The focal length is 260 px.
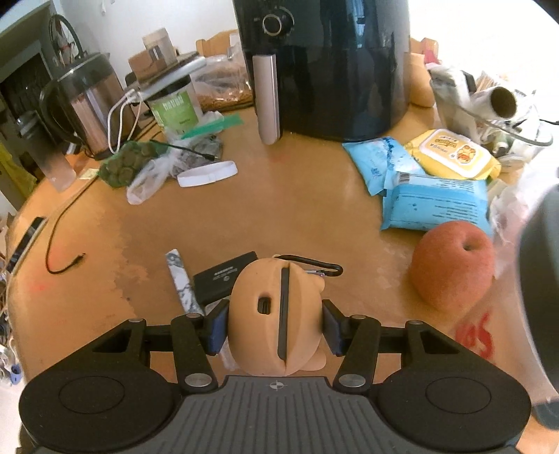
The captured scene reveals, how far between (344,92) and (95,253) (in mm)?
427

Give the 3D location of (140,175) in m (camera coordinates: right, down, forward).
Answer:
(-0.222, -0.111, 0.380)

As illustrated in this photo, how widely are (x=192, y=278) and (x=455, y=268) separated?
23.9 cm

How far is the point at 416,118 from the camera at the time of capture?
396mm

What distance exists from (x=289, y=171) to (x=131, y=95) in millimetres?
318

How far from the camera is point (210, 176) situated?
0.365 m

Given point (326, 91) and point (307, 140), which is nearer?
point (326, 91)

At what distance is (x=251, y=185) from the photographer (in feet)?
1.134

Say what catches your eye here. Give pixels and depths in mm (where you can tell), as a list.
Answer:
- tan case (276,314): 109 mm
- red apple (450,265): 169 mm
- green bag (127,162): 396 mm
- white ring (208,173)
- marbled stick (183,279): 260 mm
- yellow wipes pack (454,157): 264 mm

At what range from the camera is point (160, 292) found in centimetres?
26.9

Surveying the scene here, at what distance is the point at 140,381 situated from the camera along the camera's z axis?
0.052 meters

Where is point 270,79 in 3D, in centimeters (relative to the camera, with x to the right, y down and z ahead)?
(-0.7, -20.5, 28.2)

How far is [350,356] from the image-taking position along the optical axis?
0.068 metres

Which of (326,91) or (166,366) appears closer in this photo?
(166,366)

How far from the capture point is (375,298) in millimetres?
225

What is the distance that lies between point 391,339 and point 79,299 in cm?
37.2

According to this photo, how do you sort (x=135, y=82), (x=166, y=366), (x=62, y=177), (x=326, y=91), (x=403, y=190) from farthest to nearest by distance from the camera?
(x=62, y=177) > (x=135, y=82) > (x=326, y=91) > (x=403, y=190) > (x=166, y=366)

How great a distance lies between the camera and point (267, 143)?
35.2 cm
